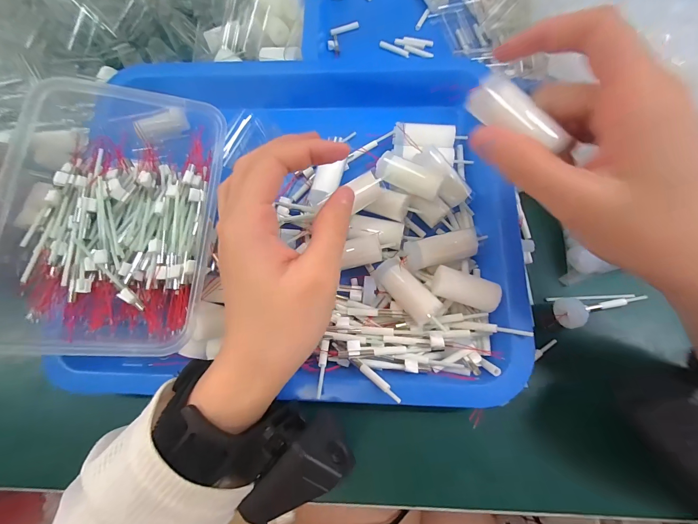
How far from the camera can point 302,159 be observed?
16.1 cm

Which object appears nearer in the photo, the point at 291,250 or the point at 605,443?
the point at 291,250

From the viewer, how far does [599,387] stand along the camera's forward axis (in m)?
0.210

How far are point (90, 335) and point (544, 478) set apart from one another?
0.977 feet

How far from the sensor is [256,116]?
0.272m

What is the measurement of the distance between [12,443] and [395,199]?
2.426 ft

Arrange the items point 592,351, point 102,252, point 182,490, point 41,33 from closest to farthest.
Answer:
point 182,490, point 102,252, point 592,351, point 41,33

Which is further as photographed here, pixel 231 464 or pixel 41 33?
pixel 41 33

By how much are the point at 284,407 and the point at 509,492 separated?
5.98 inches

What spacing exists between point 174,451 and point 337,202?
0.140 meters

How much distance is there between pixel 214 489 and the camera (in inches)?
5.85

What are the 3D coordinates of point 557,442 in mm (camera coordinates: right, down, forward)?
(136, 118, 205)

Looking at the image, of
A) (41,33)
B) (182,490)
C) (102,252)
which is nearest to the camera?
(182,490)

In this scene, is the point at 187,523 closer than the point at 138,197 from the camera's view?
Yes

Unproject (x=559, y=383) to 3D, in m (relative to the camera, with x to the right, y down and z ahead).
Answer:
(0.146, 0.084, 0.217)

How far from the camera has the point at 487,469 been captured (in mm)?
204

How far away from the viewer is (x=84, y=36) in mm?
358

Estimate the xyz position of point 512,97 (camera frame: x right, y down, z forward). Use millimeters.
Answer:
(78, -79, 150)

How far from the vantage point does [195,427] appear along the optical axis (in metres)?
0.142

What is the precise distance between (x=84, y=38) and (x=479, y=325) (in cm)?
51.0

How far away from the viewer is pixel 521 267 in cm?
20.8

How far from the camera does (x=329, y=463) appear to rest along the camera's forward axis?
15.3 cm
